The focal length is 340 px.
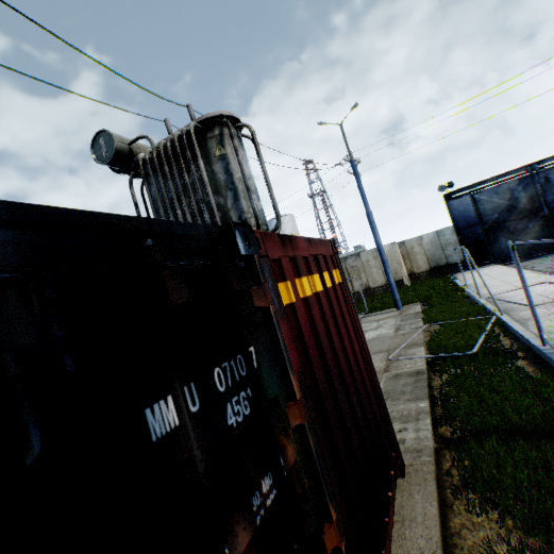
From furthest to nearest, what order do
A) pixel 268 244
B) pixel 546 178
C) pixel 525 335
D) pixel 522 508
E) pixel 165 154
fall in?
pixel 546 178 → pixel 525 335 → pixel 165 154 → pixel 522 508 → pixel 268 244

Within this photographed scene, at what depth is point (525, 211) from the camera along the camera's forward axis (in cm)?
2565

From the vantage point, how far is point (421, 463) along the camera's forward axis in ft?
14.4

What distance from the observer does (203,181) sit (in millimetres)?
7233

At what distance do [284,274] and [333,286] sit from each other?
4.75ft

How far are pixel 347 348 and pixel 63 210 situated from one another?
3053 mm

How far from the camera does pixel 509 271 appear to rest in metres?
19.4

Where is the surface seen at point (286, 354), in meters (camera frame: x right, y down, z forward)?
(0.05, 0.46, 2.01)

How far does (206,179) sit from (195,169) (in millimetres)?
348

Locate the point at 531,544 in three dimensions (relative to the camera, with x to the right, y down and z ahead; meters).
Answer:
(2.16, 2.28, 3.04)

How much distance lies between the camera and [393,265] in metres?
25.8

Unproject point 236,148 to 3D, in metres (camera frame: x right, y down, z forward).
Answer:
(-0.82, -2.58, 6.80)

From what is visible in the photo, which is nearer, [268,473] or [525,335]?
[268,473]

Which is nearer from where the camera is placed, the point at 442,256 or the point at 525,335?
the point at 525,335

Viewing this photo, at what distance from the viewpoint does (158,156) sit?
7.62 metres

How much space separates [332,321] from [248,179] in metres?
4.81

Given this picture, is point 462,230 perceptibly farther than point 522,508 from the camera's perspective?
Yes

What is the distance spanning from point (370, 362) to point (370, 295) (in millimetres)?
22994

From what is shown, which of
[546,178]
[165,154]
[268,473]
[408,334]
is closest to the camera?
[268,473]

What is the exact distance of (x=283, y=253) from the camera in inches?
105

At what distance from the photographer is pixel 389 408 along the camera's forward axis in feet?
20.4

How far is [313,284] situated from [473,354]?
6482mm

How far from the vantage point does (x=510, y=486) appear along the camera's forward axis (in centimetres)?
365
